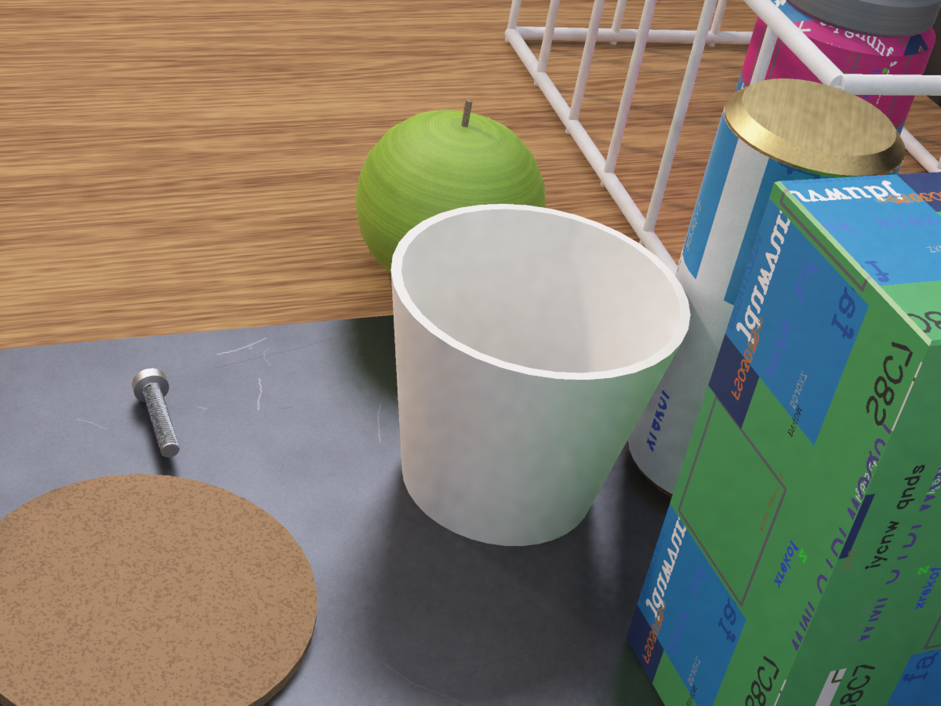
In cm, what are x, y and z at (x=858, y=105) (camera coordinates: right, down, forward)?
(11.4, -7.3, 43.8)

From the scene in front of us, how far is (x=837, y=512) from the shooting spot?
334 mm

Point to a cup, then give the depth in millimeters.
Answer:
(532,311), 489 millimeters

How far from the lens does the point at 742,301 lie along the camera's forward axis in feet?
1.190

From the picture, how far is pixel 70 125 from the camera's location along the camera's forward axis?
0.620 m

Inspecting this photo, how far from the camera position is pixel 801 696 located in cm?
36.7

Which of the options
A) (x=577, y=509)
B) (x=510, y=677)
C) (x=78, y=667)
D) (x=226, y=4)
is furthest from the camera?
(x=226, y=4)

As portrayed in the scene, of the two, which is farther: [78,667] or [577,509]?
[577,509]

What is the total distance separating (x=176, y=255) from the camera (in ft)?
1.830

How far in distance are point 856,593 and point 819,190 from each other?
0.308ft

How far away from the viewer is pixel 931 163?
2.314 ft

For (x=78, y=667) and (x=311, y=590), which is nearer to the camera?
(x=78, y=667)

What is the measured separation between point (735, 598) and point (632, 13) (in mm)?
496

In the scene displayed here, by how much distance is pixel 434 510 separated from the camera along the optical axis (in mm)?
462

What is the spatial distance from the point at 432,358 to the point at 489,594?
0.076m

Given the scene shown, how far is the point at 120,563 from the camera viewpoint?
0.424 meters

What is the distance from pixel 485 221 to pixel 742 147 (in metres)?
0.090

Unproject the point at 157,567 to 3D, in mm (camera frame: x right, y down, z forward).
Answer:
(-89, 61, 425)
